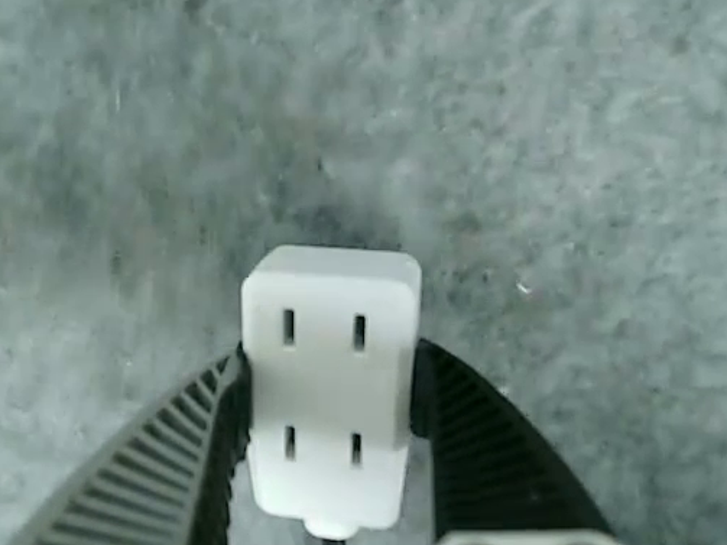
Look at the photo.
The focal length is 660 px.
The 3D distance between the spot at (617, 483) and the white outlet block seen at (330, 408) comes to 7.4 centimetres.
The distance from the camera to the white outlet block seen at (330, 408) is 12.1 centimetres.
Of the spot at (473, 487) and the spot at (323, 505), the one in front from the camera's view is the spot at (473, 487).
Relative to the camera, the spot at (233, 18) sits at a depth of 10.9 centimetres.
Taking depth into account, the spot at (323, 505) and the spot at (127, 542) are 5.1 centimetres apart.
